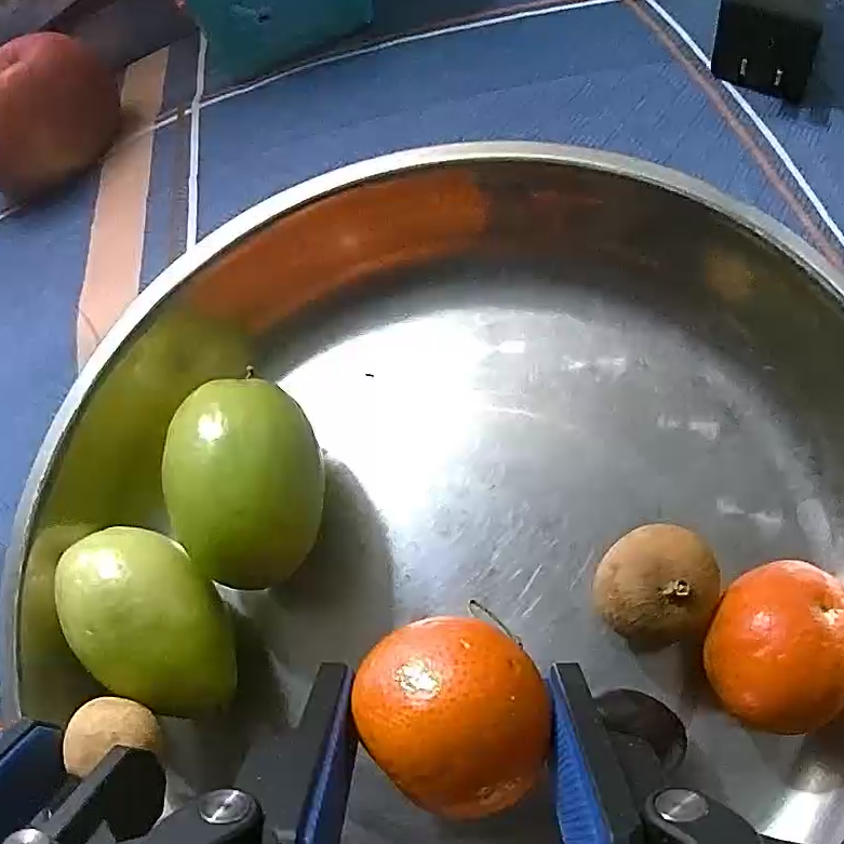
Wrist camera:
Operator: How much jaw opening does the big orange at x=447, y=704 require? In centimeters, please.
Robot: about 2.9cm
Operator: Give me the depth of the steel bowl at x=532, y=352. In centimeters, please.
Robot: about 16.7cm
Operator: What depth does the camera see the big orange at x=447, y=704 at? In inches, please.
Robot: about 3.8in
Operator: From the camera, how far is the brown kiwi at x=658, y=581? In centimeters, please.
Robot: about 12.3cm
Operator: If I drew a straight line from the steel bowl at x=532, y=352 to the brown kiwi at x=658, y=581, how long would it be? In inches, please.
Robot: about 2.8in
